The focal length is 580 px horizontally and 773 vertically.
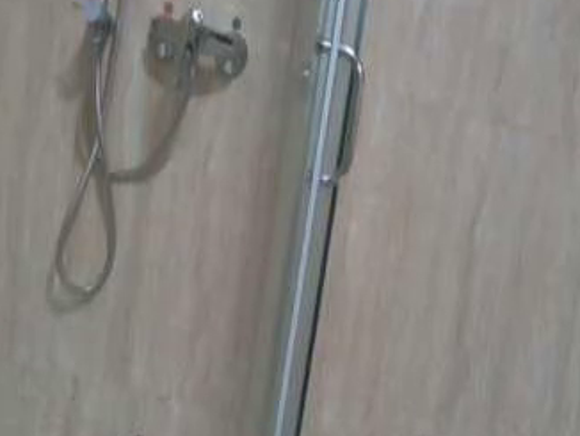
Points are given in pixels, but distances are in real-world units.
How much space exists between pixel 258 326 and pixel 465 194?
52.4 cm

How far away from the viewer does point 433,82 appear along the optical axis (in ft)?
4.433

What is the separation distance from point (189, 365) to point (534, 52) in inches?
37.31

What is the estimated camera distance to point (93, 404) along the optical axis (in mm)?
1286

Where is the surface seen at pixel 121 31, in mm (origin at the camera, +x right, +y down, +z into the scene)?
(-366, -306, 1271)

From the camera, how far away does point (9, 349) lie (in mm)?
1262

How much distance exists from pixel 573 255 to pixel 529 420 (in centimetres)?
31.0

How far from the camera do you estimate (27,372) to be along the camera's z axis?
49.92 inches

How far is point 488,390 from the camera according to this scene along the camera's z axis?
1384mm

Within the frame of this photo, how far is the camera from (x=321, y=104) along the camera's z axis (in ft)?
2.983

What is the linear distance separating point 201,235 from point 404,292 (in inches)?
18.72

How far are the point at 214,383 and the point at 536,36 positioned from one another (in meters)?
0.939

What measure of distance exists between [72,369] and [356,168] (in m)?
0.721

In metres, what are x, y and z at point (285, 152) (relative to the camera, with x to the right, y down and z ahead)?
(-0.009, -0.106, 1.266)

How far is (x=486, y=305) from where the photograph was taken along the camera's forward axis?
1.378m

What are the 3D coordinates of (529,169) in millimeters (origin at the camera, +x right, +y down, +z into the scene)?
(551, -82, 1381)

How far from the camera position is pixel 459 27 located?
4.442ft

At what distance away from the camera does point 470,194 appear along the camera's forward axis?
136.8cm
